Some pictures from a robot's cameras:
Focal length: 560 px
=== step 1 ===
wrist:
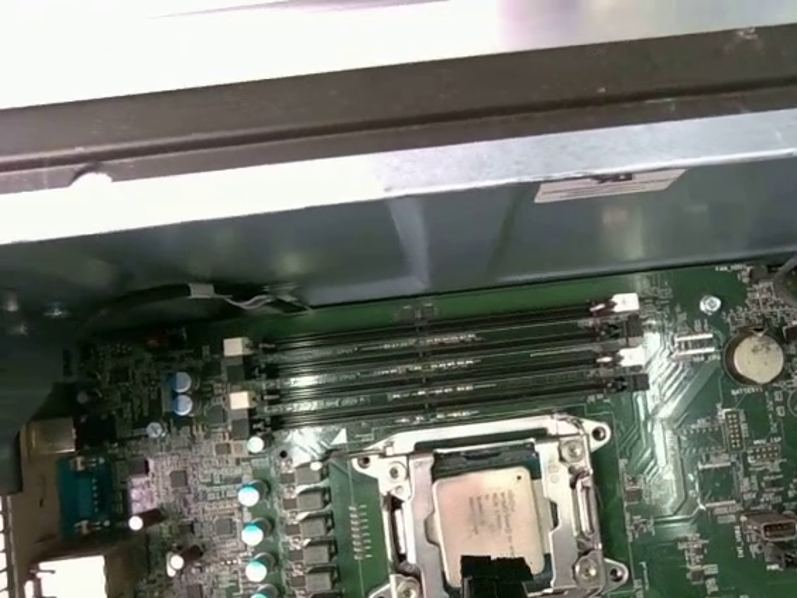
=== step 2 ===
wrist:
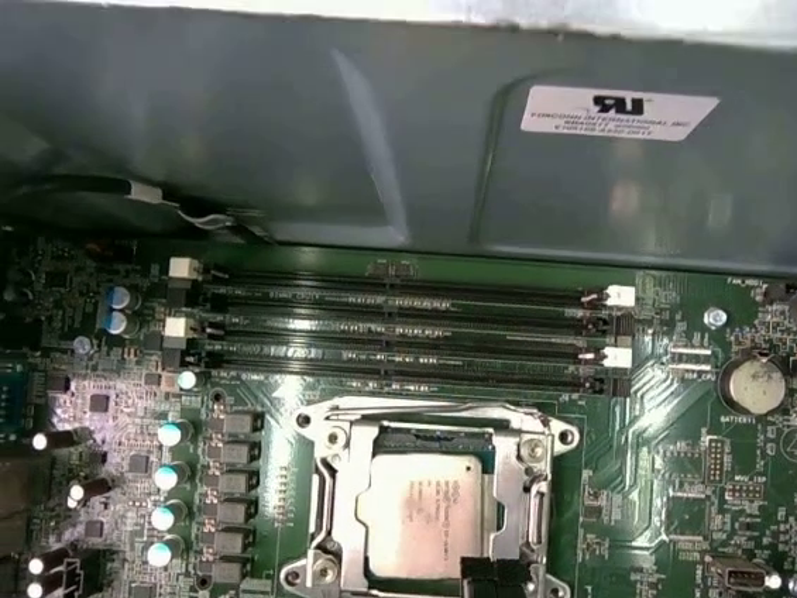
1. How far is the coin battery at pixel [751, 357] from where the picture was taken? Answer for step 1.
22.0 cm.
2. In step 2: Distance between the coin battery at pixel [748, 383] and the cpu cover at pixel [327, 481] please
15.2 cm.
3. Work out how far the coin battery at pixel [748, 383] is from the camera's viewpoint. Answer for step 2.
19.7 cm.
